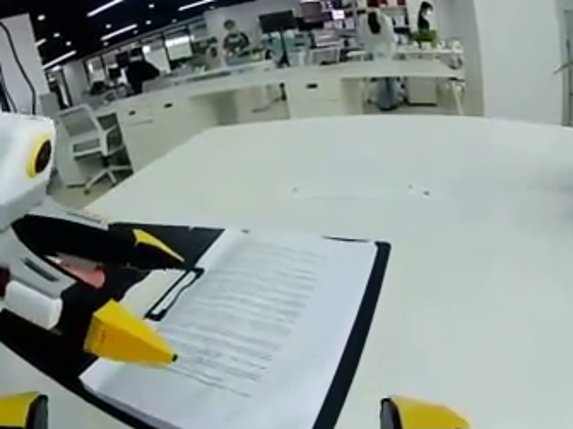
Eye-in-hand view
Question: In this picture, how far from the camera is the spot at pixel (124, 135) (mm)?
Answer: 2850

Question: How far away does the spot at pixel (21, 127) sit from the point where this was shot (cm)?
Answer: 16.0

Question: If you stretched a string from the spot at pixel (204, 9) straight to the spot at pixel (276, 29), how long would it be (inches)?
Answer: 50.4

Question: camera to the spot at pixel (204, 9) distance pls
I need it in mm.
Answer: 5369

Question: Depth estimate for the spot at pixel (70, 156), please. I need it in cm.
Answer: 311.9

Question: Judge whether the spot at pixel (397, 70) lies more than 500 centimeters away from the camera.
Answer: no

